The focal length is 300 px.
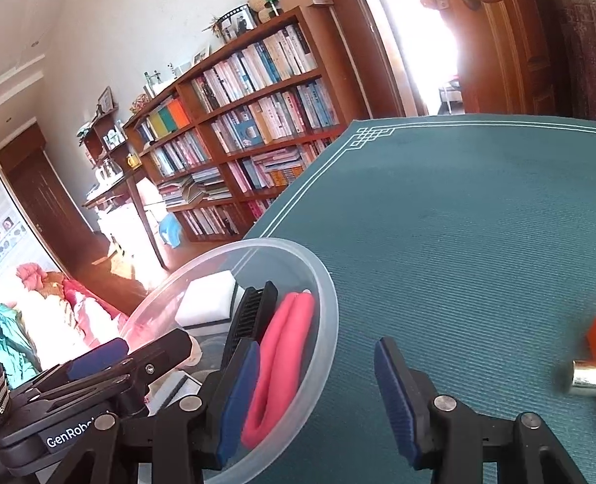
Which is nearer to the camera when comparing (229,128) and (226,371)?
(226,371)

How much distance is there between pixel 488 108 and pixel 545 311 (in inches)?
19.64

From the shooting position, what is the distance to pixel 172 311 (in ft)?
0.942

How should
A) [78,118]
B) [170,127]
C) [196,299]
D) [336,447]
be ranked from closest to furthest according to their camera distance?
[336,447]
[196,299]
[170,127]
[78,118]

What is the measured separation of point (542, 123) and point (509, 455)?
0.431m

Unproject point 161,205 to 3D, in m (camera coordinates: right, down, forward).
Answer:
(-1.101, -0.306, 2.252)

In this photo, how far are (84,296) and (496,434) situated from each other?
64.60 inches

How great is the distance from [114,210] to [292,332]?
3069mm

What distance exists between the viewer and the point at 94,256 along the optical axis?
11.683 feet

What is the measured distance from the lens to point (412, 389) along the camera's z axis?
76mm

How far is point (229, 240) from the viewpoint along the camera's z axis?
6.857 ft

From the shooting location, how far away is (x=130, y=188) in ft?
6.610

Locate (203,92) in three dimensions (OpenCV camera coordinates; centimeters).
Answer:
(-49.5, -78.5, 138.3)

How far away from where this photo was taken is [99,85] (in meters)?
2.013

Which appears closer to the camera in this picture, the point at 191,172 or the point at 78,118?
the point at 191,172

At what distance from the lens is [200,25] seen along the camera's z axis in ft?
4.111

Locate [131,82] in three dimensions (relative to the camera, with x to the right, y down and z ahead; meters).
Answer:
(-1.249, -1.217, 1.784)

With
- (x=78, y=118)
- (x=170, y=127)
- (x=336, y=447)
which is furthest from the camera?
(x=78, y=118)

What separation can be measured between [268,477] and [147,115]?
84.48 inches

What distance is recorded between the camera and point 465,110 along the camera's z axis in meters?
0.463

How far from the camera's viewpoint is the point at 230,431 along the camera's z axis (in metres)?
0.070

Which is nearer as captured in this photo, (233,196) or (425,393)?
(425,393)

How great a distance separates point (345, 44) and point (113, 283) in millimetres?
2660
